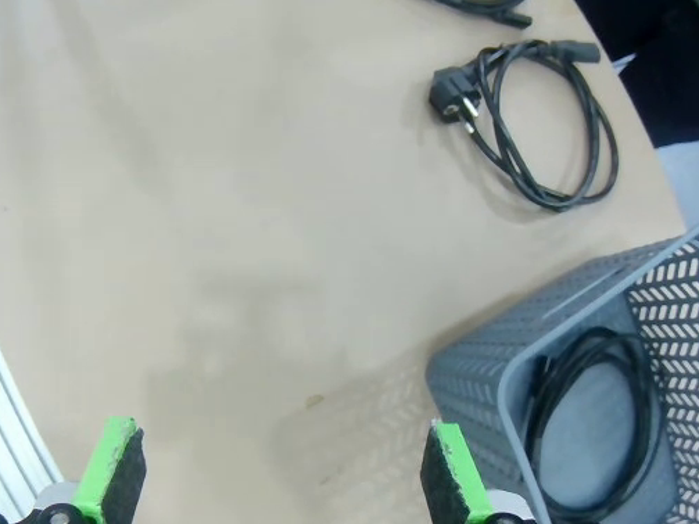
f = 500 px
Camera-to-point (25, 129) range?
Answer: About 31.4 cm
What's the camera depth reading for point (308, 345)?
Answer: About 34.4 cm
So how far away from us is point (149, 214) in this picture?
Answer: About 32.9 cm
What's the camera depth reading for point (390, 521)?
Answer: About 34.2 cm
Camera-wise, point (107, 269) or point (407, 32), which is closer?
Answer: Point (107, 269)
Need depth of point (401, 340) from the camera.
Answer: About 35.9 cm
